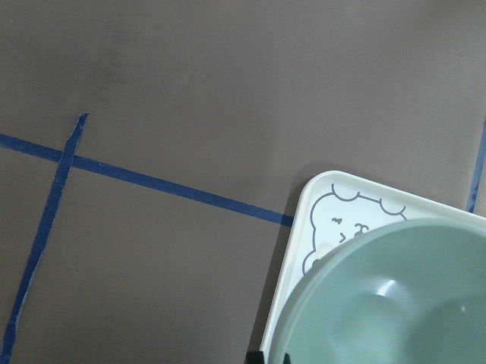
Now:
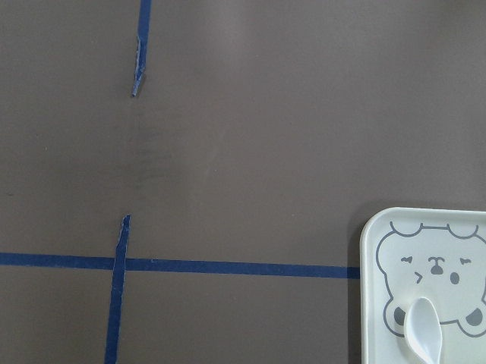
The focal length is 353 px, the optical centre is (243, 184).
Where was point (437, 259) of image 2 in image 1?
[362, 226]
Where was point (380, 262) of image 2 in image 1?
[313, 217]
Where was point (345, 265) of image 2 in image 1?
[281, 212]
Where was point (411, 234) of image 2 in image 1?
[347, 200]
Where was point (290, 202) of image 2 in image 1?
[247, 143]
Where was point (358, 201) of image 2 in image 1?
[309, 158]
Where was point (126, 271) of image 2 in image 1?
[72, 168]
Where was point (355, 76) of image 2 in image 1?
[339, 41]
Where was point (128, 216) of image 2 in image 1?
[85, 114]
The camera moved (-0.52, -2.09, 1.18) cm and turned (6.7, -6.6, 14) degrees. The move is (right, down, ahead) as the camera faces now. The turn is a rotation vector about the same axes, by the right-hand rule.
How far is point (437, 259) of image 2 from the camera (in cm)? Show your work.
In image 1: (362, 226)
Lens distortion: small
Corrected for the turn = (362, 226) rotated by (-6.7, 6.6, -14) degrees = (424, 234)
Disparity in y = 234 - 259 = -25 px
Pixels from centre = 234 - 184 = 50 px
Depth = (focal length * move down - pixels from centre * move ahead) / disparity = (353 * (-2.09) - 50 * 1.18) / (-25) = (-737.77 - 59) / (-25) = -796.77 / (-25) = 31.9 cm
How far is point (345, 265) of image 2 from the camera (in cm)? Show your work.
In image 1: (281, 212)
Lens distortion: small
Corrected for the turn = (281, 212) rotated by (-6.7, 6.6, -14) degrees = (334, 239)
Disparity in y = 239 - 265 = -26 px
Pixels from centre = 239 - 184 = 55 px
Depth = (focal length * move down - pixels from centre * move ahead) / disparity = (353 * (-2.09) - 55 * 1.18) / (-26) = (-737.77 - 64.9) / (-26) = -802.67 / (-26) = 30.9 cm
